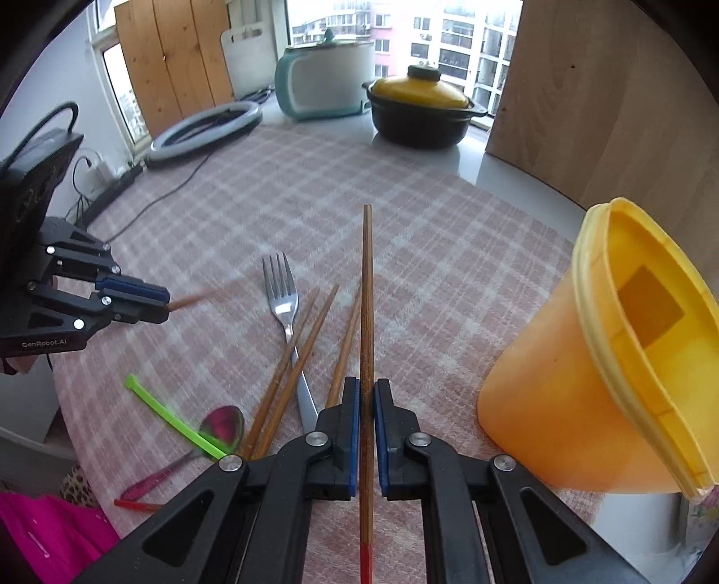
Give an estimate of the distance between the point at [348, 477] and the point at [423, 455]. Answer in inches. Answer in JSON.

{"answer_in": 0.9}

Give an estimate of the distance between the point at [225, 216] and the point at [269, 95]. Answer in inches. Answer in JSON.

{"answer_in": 20.3}

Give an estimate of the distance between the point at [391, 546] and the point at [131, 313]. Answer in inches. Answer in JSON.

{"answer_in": 8.7}

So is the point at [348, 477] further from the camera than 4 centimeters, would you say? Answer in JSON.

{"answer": true}

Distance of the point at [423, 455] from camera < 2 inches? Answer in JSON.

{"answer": false}

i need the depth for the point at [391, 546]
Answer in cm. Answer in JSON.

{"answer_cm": 12.8}

